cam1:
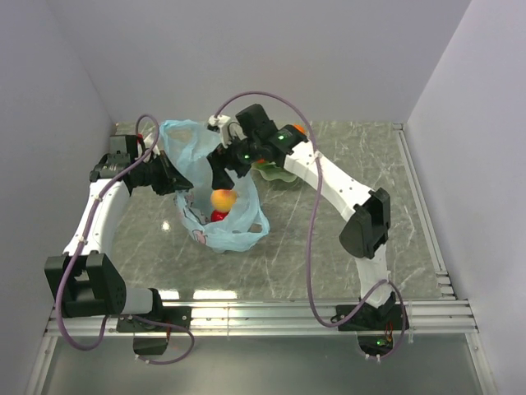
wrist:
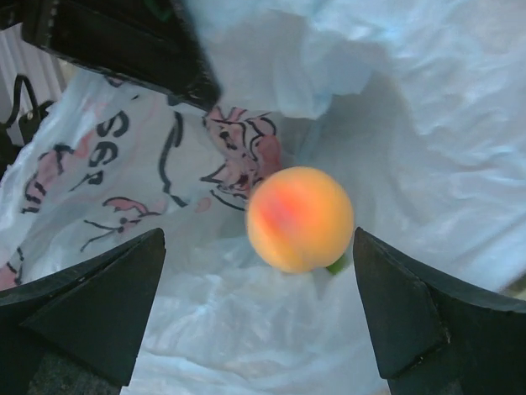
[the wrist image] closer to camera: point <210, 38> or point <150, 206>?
Point <210, 38> is the nearer one.

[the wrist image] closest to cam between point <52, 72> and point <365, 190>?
That's point <365, 190>.

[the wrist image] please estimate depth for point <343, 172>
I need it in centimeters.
Point <343, 172> sits about 35.2 cm away.

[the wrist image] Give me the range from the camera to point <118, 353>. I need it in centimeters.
Approximately 10.7 cm.

